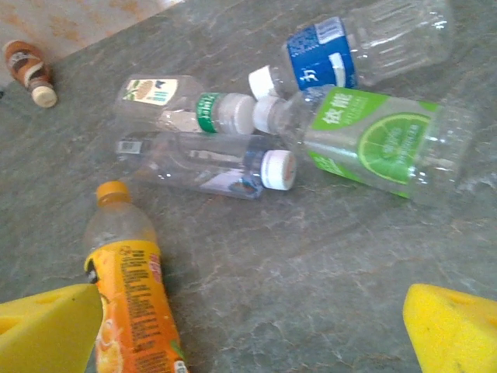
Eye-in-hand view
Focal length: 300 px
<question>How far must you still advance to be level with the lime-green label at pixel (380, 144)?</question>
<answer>11.5 cm</answer>
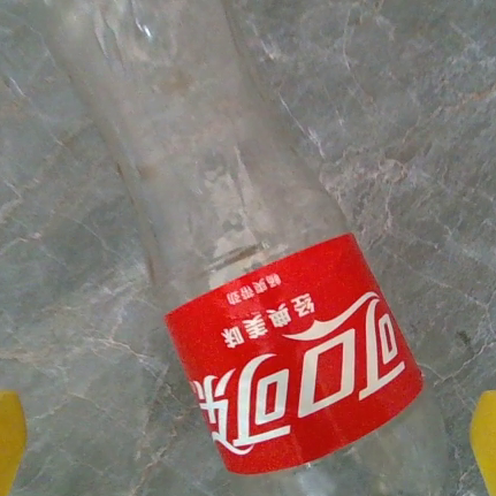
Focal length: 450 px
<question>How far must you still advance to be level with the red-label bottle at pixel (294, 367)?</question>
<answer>1.2 cm</answer>
